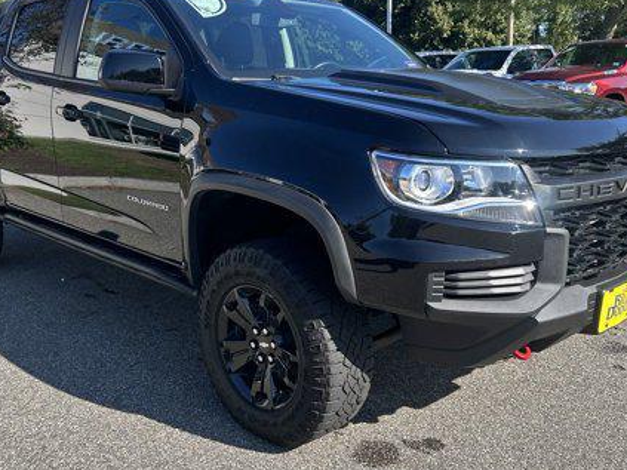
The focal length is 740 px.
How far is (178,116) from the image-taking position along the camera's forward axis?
10.3ft

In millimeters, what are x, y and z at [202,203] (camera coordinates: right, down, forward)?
(-467, -130, 3082)

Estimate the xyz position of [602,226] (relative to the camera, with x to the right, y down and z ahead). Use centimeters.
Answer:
(105, -3, 272)

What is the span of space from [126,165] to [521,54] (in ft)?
44.4

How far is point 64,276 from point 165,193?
229 cm

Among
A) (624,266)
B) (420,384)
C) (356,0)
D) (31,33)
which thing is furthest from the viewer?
(356,0)

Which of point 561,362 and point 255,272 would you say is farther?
point 561,362

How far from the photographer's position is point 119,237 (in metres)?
3.66

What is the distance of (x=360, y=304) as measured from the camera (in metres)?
2.54

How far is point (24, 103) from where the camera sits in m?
4.17

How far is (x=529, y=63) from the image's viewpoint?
15497 mm

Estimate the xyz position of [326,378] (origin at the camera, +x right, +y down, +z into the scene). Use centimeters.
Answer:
(5, 52, 265)

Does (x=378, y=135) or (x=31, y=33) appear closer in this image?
(x=378, y=135)

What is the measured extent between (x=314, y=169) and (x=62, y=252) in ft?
12.4

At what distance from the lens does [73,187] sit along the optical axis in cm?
386

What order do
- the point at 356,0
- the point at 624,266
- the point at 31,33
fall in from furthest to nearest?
1. the point at 356,0
2. the point at 31,33
3. the point at 624,266

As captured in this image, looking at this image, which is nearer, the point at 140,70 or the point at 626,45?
the point at 140,70

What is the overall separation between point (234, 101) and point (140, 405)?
4.64 ft

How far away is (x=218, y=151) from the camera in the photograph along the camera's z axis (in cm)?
291

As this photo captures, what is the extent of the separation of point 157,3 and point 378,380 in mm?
2046

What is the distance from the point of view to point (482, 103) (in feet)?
9.17

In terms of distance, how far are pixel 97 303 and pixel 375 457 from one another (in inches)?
95.3

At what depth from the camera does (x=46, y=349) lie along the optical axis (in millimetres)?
3901
